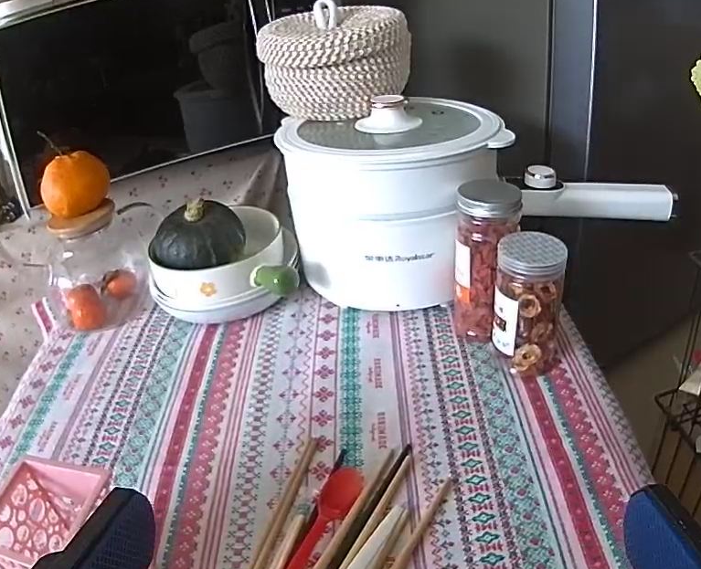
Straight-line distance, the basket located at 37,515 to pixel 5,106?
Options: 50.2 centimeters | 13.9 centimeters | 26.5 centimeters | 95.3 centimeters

50.2 centimeters

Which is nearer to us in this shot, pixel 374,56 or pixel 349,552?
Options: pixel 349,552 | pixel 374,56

pixel 349,552

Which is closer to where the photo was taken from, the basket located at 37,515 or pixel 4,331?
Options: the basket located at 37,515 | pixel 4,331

the basket located at 37,515

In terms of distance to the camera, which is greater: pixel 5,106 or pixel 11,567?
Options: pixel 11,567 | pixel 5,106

pixel 5,106

